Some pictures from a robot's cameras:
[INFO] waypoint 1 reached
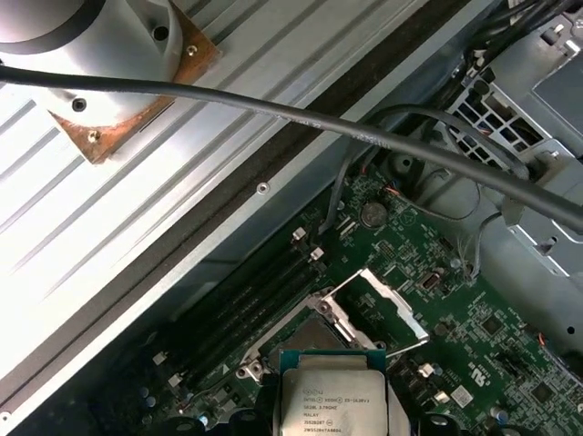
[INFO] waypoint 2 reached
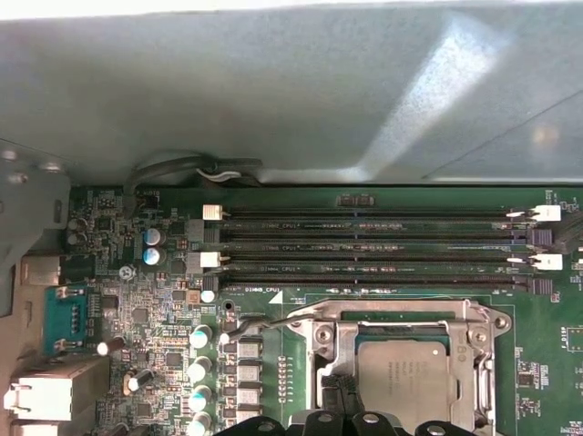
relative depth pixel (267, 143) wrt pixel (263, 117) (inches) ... 0.9
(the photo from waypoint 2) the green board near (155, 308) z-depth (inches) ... 6.8
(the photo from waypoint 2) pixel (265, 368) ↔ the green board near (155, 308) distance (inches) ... 2.4
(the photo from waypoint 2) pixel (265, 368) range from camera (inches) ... 6.6
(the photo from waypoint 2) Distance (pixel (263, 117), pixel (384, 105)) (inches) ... 1.2
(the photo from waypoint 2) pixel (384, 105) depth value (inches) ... 3.1
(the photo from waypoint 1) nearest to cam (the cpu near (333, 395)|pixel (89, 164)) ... cpu near (333, 395)
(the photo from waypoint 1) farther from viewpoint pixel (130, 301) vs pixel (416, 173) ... pixel (416, 173)
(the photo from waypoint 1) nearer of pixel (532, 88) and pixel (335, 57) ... pixel (532, 88)
